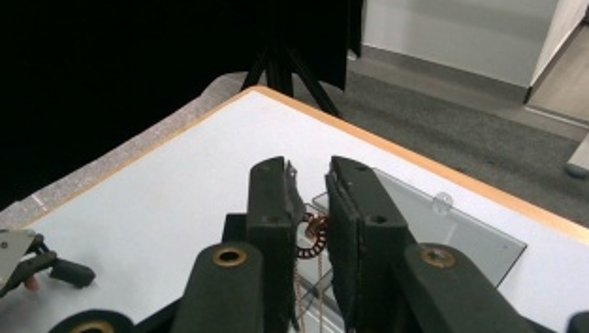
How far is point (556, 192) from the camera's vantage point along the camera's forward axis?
1340mm

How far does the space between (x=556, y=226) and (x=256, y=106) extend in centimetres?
42.7

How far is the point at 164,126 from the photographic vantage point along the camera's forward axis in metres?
1.62

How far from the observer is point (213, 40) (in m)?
1.55

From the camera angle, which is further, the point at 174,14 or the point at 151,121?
the point at 151,121

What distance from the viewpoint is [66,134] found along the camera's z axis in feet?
4.21

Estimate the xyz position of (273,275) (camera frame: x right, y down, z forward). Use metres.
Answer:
(-0.004, 0.021, 0.078)

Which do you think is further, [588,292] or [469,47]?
[469,47]

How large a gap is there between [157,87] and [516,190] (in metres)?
1.28

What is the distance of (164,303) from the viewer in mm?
399

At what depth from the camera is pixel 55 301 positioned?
0.41m

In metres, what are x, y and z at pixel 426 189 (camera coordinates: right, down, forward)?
(0.155, 0.027, 0.492)

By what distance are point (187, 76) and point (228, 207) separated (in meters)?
1.17

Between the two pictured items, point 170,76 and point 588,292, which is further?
point 170,76

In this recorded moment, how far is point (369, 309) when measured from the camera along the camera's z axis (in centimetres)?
8.0

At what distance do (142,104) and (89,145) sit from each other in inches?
9.15

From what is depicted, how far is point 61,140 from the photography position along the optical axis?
4.190ft

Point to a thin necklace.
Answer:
(309, 243)
